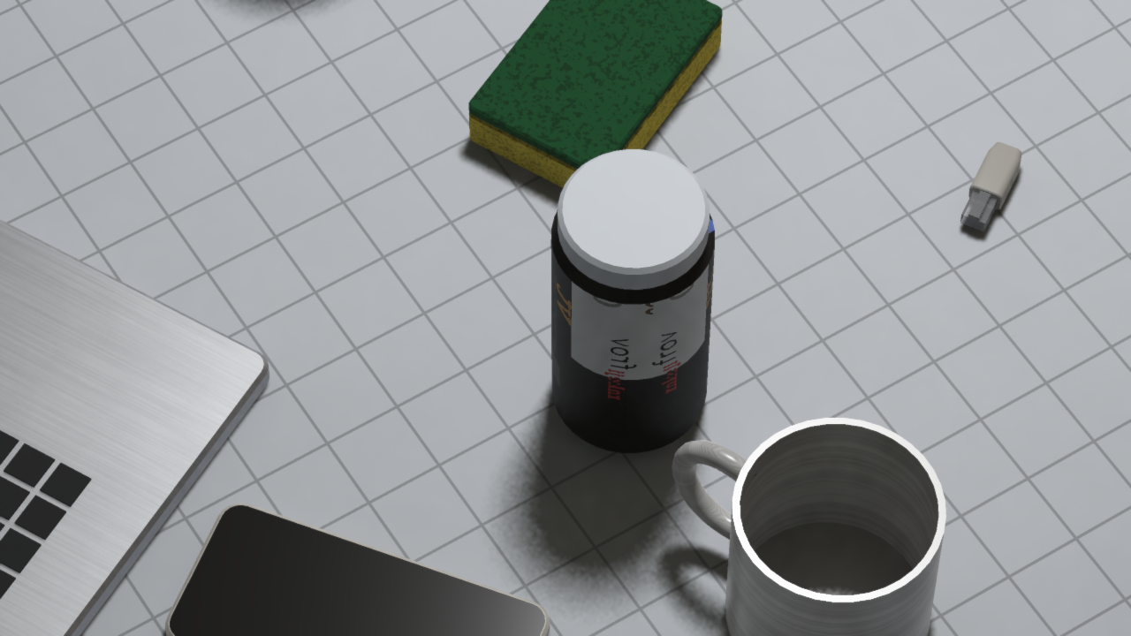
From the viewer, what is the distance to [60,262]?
72.70 inches

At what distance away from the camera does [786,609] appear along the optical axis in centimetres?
168.7

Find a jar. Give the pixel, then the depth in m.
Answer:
[631, 300], 1.700 m

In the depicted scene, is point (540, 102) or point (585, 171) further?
point (540, 102)

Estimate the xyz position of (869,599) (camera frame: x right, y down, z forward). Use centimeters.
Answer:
(12.3, 11.4, 167.0)

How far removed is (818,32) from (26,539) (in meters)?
0.447

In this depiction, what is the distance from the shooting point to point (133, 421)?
1.801 meters

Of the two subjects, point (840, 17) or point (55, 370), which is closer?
point (55, 370)

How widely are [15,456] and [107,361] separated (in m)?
0.061

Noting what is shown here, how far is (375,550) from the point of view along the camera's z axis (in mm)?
1770

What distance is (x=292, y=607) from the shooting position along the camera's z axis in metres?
1.755

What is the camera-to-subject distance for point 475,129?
6.186 feet

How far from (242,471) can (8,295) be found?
0.136 m

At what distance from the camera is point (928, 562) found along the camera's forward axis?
1679 mm

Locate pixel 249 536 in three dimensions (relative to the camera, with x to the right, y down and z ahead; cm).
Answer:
(-13.5, 9.4, 177.4)

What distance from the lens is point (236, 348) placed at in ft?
5.977

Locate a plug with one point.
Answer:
(991, 185)

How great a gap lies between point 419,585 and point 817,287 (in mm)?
236
